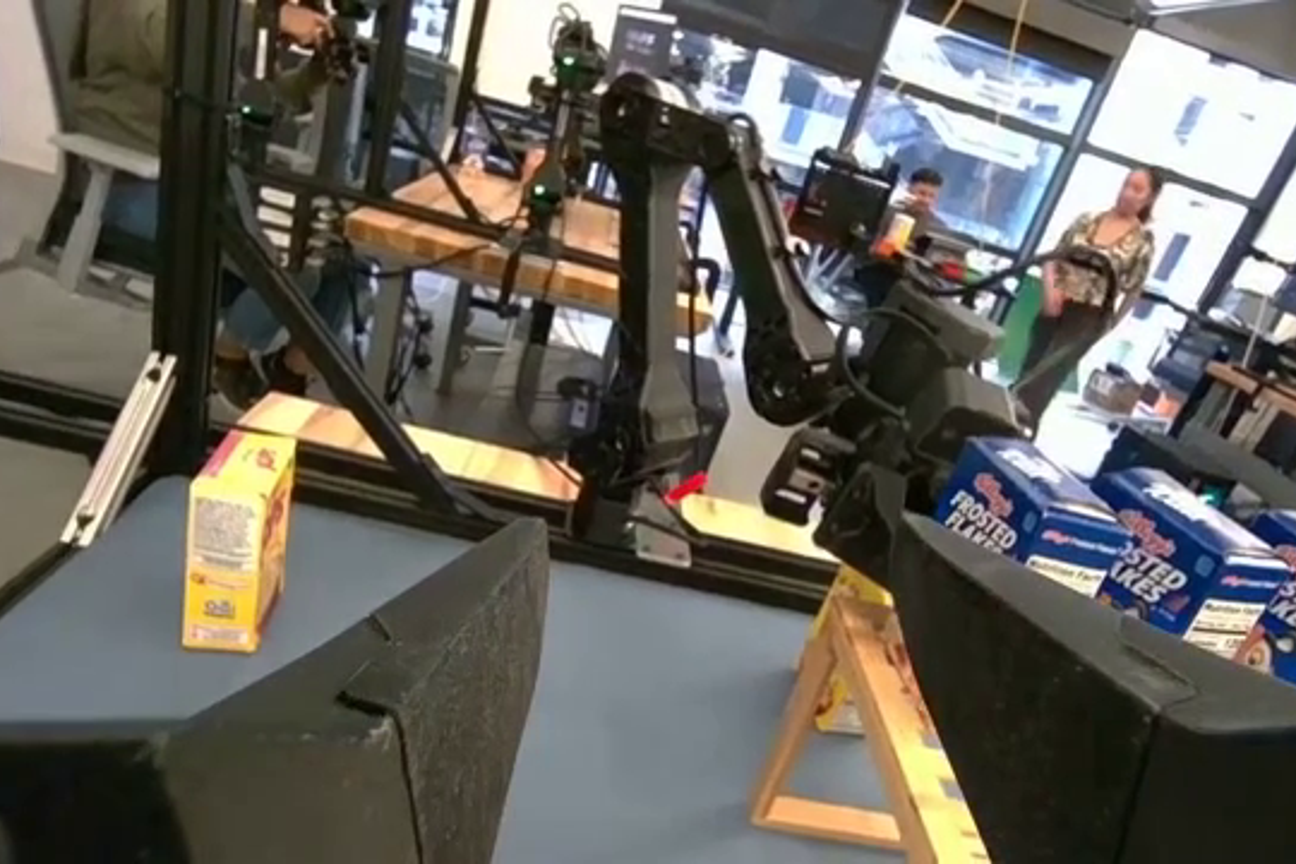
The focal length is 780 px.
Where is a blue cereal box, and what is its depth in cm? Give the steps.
Position in the image: (1018, 505)
Endpoints: (956, 470), (1121, 548)
Apparent span = √((1121 - 956)² + (548 - 470)²) = 183 px
True span ≈ 7.6 cm
Distance from the camera = focal length · true span / apparent span = 780 · 7.6 / 183 = 32.4 cm
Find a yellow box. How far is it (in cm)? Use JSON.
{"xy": [241, 490], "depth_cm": 44.9}
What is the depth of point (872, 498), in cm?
41.6
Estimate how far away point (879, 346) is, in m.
0.502
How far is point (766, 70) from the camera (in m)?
3.834
